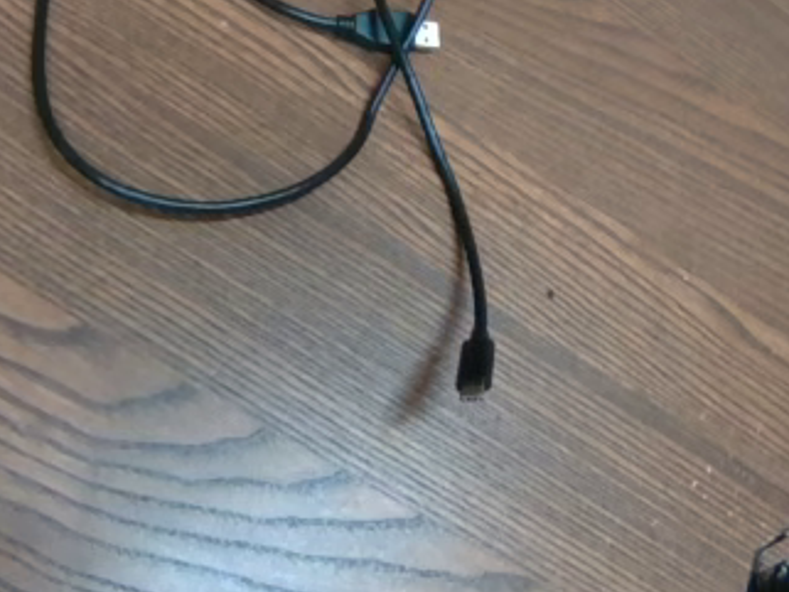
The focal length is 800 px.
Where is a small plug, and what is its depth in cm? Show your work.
Location: (478, 354)
Edge pixels: (475, 335), (475, 396)
Span in the image = 396 − 335 = 61 px
True span ≈ 2.2 cm
Depth = focal length × true span ÷ span in the image = 800 × 2.2 ÷ 61 = 28.9 cm
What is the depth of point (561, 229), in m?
0.350
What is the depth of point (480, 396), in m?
0.308
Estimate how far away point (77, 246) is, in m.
0.274
